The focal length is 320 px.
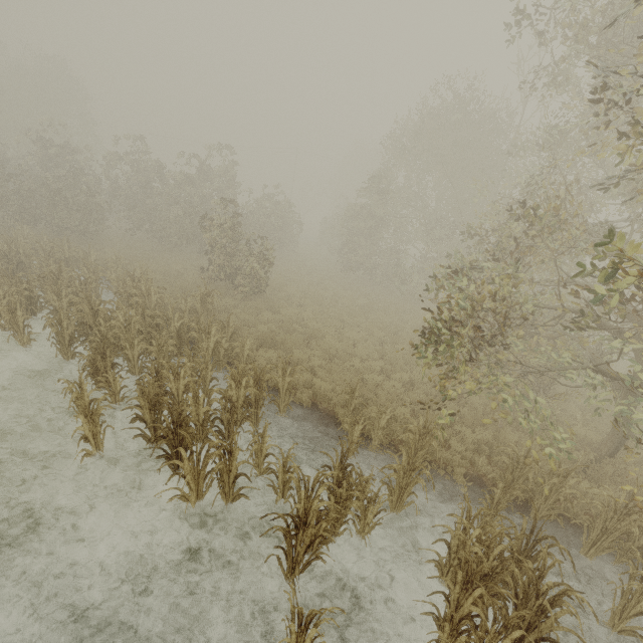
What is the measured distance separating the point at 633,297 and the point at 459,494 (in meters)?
4.95

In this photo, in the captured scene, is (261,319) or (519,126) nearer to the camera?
(261,319)

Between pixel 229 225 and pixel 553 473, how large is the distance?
14.0 meters

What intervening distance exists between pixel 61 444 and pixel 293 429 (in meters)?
5.01

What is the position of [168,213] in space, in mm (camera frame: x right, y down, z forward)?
(-10484, -7391, 22000)

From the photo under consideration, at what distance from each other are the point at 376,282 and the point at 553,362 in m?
16.2

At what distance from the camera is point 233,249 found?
15.8m

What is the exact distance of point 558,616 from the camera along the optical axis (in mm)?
3877

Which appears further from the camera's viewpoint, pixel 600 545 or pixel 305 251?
pixel 305 251

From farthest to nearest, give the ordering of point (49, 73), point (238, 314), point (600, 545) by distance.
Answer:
point (49, 73) > point (238, 314) > point (600, 545)

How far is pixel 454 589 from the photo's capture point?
166 inches

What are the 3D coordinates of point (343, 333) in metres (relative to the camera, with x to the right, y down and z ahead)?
(0.92, 0.49, 13.76)

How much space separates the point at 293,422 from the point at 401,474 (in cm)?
322

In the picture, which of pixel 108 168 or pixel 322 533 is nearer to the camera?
pixel 322 533

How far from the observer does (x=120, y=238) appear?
885 inches

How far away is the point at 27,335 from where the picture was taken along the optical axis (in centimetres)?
962

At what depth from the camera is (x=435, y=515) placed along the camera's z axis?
645 centimetres

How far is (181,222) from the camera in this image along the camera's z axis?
70.0 feet

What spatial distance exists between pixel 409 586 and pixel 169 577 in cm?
380

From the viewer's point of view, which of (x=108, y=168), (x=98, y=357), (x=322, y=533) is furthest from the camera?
(x=108, y=168)

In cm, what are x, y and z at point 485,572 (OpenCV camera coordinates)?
(239, 364, 467)

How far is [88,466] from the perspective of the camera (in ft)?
21.3

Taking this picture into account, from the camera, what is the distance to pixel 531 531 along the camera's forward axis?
4.90 meters
